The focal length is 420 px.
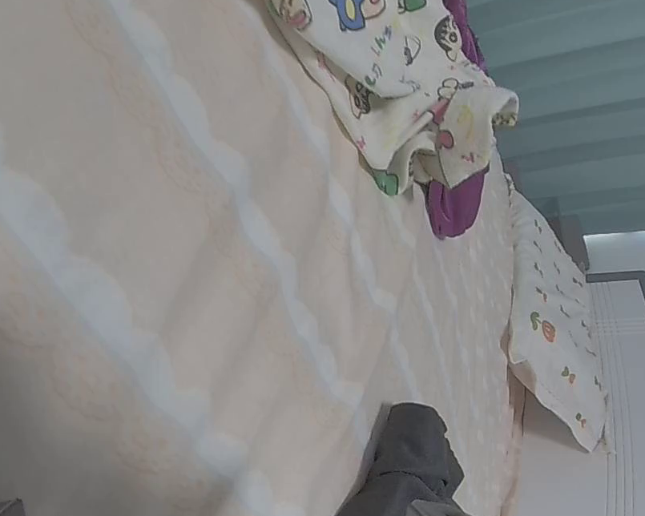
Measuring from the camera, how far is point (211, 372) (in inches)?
5.47

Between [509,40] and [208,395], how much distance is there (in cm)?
163.1

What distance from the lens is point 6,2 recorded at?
0.09m

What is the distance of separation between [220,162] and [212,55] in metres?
0.05

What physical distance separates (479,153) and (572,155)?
155.1cm

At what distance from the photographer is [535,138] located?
5.097ft

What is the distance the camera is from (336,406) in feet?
0.71

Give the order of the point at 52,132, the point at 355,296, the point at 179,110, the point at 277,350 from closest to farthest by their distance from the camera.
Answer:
the point at 52,132, the point at 179,110, the point at 277,350, the point at 355,296

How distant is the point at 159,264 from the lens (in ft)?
0.41

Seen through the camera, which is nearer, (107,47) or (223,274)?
(107,47)

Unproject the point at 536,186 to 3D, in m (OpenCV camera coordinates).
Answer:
(0.878, -0.300, 1.674)

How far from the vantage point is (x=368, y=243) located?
27.2cm

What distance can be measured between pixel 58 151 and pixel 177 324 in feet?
0.21

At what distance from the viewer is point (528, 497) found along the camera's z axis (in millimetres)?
841

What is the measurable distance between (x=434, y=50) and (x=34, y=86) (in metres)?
0.34

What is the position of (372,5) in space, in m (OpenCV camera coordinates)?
(0.037, -0.156, 0.246)

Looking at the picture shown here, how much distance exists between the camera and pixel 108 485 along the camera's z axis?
0.10 metres

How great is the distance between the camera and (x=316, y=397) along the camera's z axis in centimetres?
20.0

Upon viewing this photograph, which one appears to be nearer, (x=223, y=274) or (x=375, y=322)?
(x=223, y=274)

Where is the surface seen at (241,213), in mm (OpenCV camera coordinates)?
(-32, -18, 165)

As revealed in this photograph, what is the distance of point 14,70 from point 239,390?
13.2 centimetres

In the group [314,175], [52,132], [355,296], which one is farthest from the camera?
[355,296]

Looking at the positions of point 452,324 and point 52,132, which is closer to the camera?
point 52,132
